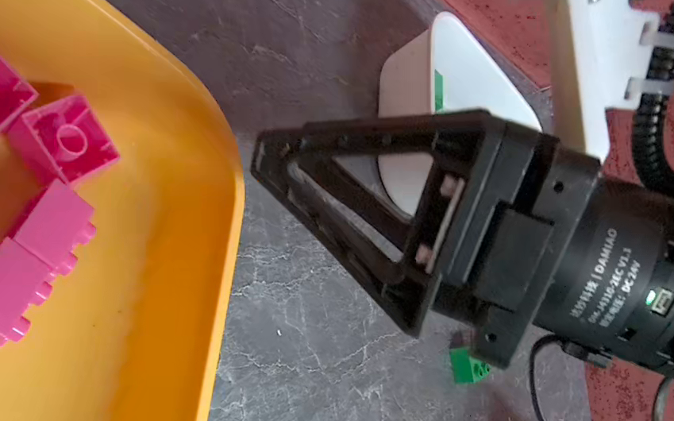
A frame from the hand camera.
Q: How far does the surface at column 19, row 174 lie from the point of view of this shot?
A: about 9.4 inches
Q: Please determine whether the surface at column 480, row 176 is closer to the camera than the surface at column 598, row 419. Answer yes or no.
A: yes
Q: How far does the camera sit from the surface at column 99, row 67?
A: about 9.7 inches
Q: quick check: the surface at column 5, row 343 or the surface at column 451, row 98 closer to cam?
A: the surface at column 5, row 343
